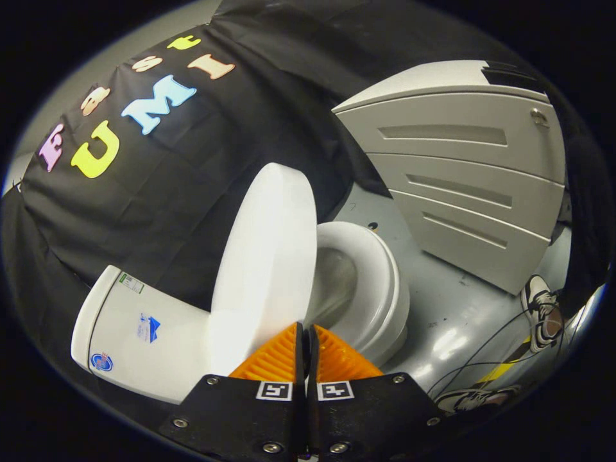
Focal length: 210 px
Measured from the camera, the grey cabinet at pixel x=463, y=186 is 23.2 cm away.
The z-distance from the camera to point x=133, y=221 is 72.5 cm.
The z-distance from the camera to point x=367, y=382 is 6.2 cm.
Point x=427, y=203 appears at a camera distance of 34.7 cm.
